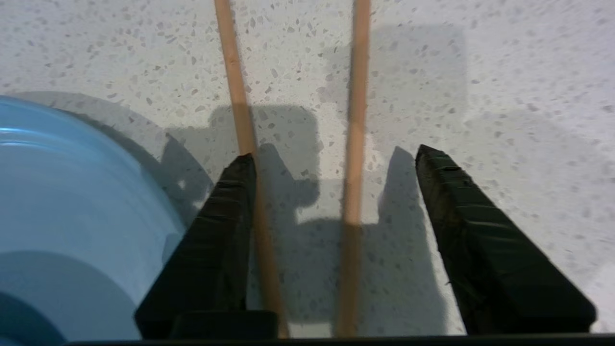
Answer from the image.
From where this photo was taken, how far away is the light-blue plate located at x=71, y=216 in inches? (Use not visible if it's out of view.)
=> approx. 5.6 inches
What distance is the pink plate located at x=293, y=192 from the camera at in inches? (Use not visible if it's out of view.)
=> not visible
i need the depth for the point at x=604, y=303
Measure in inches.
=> approx. 5.0 inches
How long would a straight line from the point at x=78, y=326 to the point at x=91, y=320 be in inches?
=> approx. 0.2 inches
